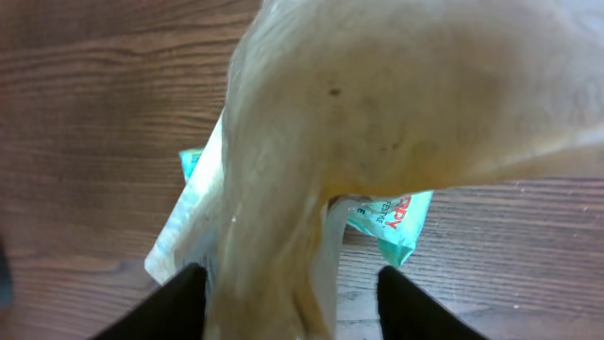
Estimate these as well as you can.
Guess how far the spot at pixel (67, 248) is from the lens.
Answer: ~25.2 cm.
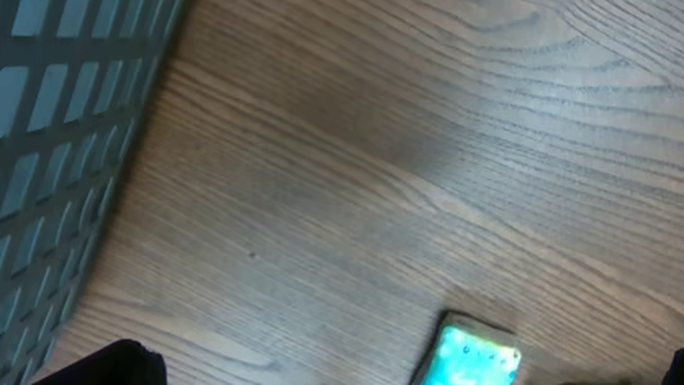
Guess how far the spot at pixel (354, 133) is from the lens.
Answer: ~33.4 cm.
